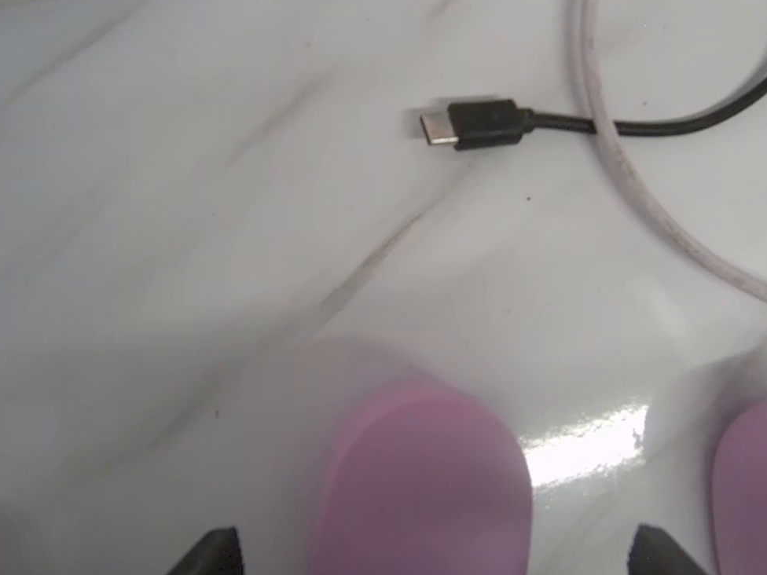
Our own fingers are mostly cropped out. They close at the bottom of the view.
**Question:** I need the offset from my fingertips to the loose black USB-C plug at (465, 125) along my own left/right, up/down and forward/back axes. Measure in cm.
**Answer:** Right 0.6 centimetres, up 6.0 centimetres, forward 5.7 centimetres

